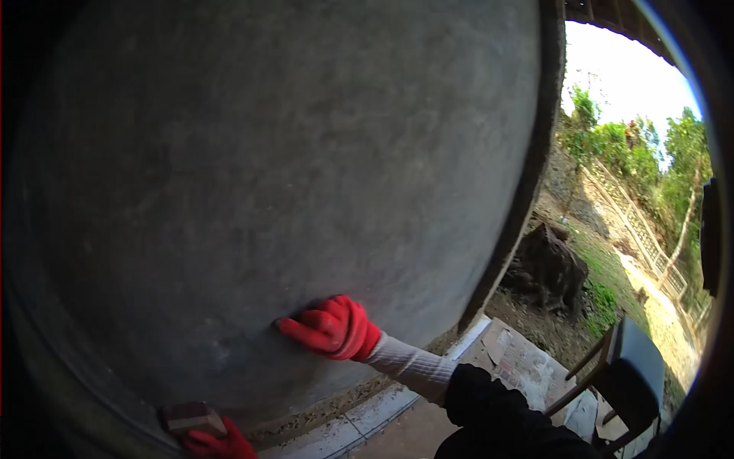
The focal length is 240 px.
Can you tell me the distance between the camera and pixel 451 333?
0.81 meters

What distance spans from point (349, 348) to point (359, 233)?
0.15 m

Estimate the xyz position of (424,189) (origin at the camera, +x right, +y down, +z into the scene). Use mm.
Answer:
(87, -65, 312)

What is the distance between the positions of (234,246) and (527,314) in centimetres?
148.3

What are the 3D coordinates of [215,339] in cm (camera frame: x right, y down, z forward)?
(-17.2, 12.2, 21.9)

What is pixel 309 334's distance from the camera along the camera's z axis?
25.7cm

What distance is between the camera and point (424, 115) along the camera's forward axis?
25.0 cm

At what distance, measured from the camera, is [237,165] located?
0.521 ft

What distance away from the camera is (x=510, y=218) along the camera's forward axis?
64.1 centimetres

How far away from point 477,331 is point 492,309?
12.62 inches

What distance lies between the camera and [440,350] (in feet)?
2.55

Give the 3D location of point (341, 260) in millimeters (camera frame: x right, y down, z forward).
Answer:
(-23, 29, 282)

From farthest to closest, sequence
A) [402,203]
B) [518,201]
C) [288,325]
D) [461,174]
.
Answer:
1. [518,201]
2. [461,174]
3. [402,203]
4. [288,325]

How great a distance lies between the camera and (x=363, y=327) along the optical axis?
12.41 inches

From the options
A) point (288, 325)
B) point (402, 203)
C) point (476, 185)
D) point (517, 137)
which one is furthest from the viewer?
point (517, 137)

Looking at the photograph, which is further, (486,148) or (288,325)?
(486,148)

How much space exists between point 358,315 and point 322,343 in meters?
0.06

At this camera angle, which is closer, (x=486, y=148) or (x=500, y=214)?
(x=486, y=148)

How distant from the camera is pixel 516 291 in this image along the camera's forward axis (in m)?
1.19

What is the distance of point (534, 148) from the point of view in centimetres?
56.2

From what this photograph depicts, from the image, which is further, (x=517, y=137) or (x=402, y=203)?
(x=517, y=137)

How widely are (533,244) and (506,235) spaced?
0.85 metres

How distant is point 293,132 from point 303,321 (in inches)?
8.17
